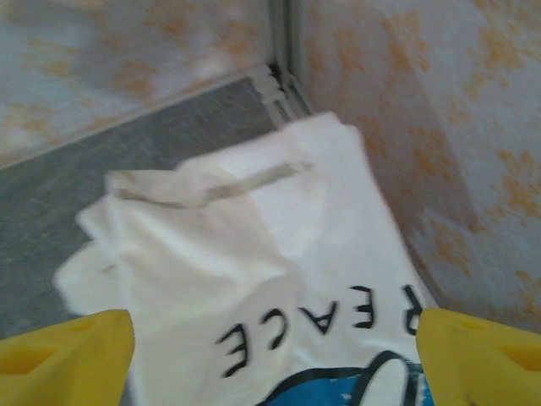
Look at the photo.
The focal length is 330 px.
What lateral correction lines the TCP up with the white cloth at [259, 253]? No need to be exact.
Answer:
Left by 1 centimetre.
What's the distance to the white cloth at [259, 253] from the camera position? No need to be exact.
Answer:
22 centimetres.
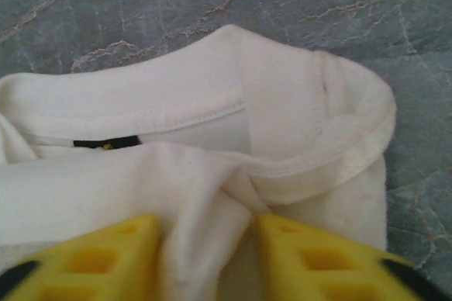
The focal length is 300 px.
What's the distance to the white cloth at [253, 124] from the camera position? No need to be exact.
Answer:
10 centimetres.
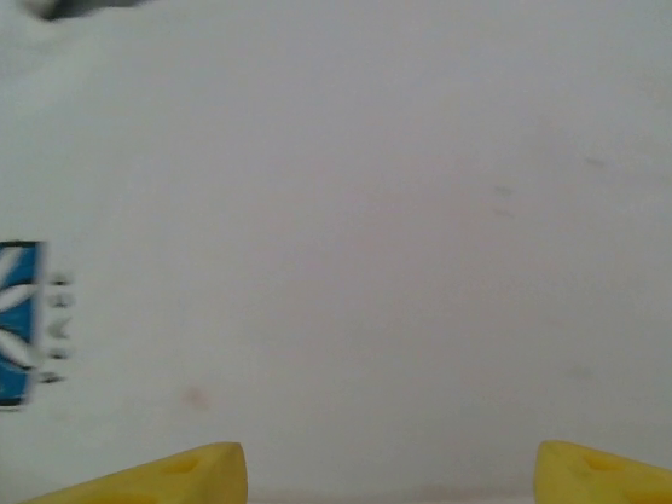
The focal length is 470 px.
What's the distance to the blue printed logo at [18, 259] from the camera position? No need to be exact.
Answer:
22 centimetres.
